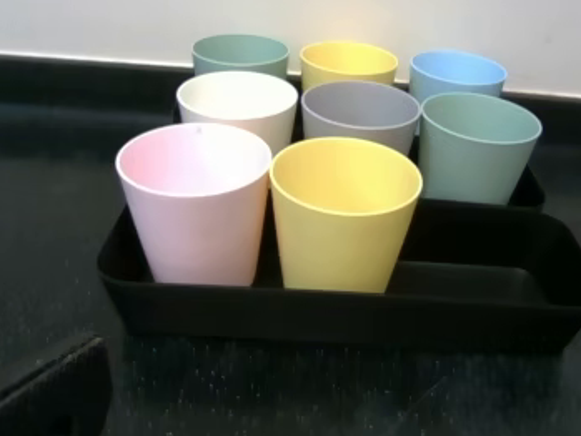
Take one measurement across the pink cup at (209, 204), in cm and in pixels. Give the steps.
Actual size: about 6.5 cm
Opposite edges: (127, 200), (265, 207)
Size in the image = sqrt((265 - 127)^2 + (207 - 200)^2) = 138 px
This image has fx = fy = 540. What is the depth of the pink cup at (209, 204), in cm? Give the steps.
Depth = focal length * actual size / size in the image = 540 * 6.5 / 138 = 25.4 cm
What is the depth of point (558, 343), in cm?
28.5
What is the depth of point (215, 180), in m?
0.31
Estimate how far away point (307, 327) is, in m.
0.28
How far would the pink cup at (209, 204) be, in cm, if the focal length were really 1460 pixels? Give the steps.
Depth = focal length * actual size / size in the image = 1460 * 6.5 / 138 = 68.8 cm
